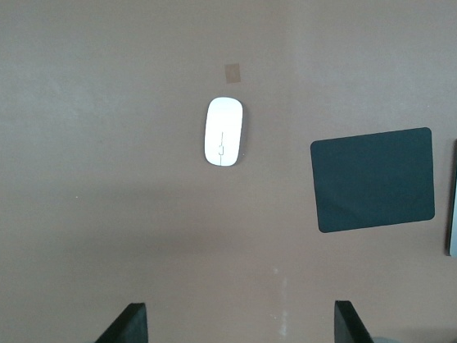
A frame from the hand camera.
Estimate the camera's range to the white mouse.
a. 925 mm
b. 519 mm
b.
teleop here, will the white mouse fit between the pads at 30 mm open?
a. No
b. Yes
a.
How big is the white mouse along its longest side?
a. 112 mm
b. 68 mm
a.
